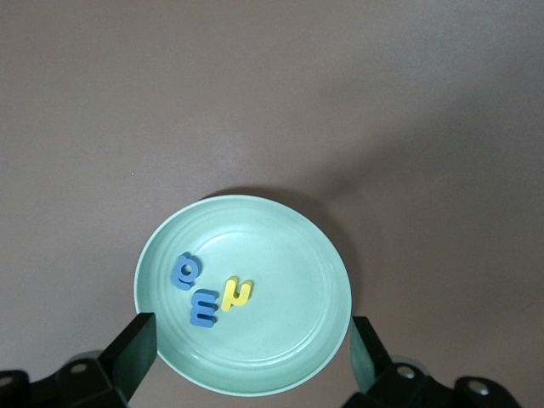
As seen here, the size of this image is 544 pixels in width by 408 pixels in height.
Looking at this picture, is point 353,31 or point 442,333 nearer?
point 353,31

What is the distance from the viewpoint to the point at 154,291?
317 mm

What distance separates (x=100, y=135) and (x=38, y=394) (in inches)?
10.07

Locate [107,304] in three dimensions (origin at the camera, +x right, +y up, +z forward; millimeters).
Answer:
(-174, -101, 340)

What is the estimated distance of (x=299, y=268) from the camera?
1.015 feet

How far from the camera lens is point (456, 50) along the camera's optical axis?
0.871 ft

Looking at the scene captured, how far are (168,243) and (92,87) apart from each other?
0.16 metres

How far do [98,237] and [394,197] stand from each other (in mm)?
287

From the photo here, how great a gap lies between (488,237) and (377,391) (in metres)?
0.26

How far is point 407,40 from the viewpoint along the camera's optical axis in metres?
0.27

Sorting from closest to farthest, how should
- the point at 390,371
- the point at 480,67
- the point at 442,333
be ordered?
the point at 390,371
the point at 480,67
the point at 442,333

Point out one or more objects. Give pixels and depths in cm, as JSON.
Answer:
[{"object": "green plate", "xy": [289, 348], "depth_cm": 32.4}, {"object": "blue e-shaped letter", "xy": [205, 308], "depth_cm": 32.2}]

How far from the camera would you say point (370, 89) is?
0.909 ft

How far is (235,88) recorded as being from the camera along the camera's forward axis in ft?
0.94

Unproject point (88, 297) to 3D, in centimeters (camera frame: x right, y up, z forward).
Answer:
(-19.3, -9.3, 34.0)

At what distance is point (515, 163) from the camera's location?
0.28 m

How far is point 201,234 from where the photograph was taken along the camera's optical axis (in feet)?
1.01

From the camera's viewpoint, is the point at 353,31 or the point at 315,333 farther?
the point at 315,333
